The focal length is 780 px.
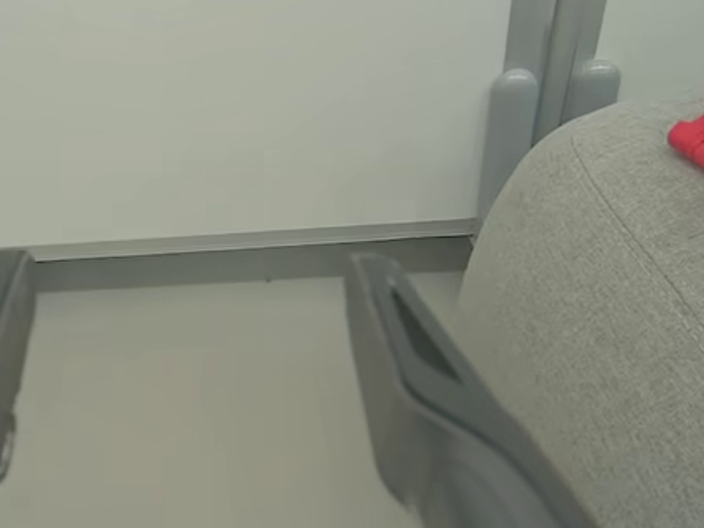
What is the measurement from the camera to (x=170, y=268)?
3.056 ft

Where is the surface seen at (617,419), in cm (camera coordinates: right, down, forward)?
(10.8, 6.5, 35.6)

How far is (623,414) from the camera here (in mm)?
353

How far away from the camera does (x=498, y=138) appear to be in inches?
31.45

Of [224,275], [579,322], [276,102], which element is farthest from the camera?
[224,275]

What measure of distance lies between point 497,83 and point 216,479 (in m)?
0.45

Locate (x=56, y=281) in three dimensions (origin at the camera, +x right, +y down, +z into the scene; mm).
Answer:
(-358, 20, 905)

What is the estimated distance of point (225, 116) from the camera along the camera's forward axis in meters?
0.76

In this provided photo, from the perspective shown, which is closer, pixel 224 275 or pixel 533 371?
pixel 533 371

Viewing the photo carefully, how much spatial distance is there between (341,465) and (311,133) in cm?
31.9

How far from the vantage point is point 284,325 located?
856mm

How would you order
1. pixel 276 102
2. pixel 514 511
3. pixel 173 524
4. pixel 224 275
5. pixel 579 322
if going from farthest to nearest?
pixel 224 275
pixel 276 102
pixel 173 524
pixel 579 322
pixel 514 511

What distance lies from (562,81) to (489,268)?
347 mm

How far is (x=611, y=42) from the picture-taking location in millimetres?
774

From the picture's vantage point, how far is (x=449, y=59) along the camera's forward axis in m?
0.76

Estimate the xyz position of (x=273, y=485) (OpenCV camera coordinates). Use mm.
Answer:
(-68, 196, 687)

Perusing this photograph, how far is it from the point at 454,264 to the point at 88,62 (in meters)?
0.46

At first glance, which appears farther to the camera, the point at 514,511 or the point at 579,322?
the point at 579,322

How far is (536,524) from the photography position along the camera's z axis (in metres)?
0.07

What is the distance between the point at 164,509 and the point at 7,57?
0.45 meters

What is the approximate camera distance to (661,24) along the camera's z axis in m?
0.77

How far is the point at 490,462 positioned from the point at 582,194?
0.38 m

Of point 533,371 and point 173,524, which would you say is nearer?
point 533,371
